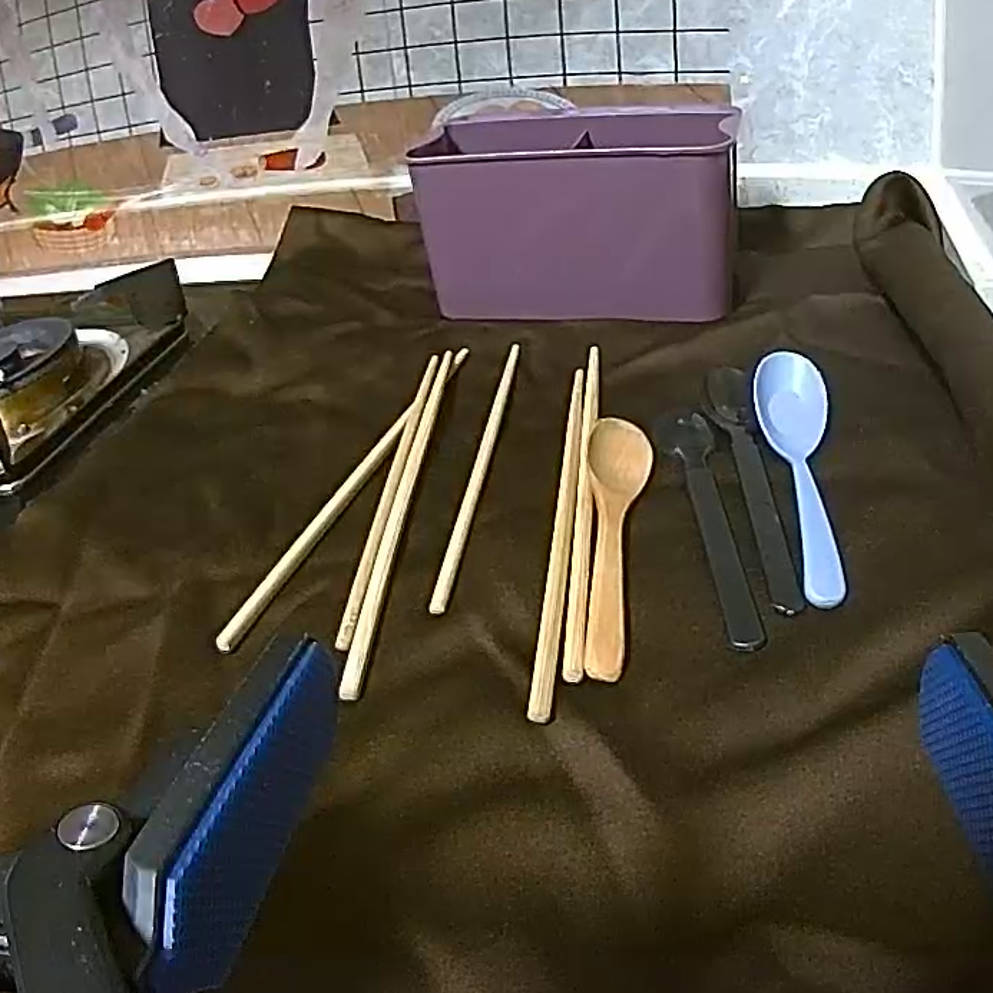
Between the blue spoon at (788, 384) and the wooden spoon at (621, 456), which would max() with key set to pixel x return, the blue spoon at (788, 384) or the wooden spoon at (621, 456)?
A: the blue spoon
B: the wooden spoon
A
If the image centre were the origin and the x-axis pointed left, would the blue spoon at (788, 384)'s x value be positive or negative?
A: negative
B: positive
A
